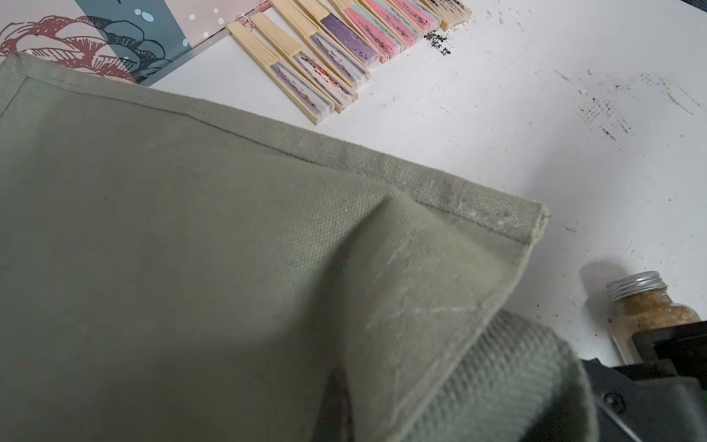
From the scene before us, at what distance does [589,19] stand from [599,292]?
1.151 ft

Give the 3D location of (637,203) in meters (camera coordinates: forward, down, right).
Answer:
(0.387, -0.019, 0.288)

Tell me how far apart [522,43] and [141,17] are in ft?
1.623

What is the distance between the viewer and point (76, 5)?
40.6cm

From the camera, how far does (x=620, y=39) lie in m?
0.469

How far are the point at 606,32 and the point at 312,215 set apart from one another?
1.818 feet

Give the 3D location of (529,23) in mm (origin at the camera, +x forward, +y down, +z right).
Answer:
(488, -251, 238)

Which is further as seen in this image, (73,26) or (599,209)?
(73,26)

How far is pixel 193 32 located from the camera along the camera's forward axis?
1.689ft

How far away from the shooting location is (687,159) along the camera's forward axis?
0.401 meters

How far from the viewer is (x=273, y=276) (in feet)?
0.354

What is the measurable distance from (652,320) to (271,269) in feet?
1.058

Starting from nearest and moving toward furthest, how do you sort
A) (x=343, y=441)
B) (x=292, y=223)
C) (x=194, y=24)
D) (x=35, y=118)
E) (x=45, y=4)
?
1. (x=343, y=441)
2. (x=292, y=223)
3. (x=35, y=118)
4. (x=45, y=4)
5. (x=194, y=24)

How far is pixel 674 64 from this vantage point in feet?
1.472

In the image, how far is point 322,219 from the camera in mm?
106

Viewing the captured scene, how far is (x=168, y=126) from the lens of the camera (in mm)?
146
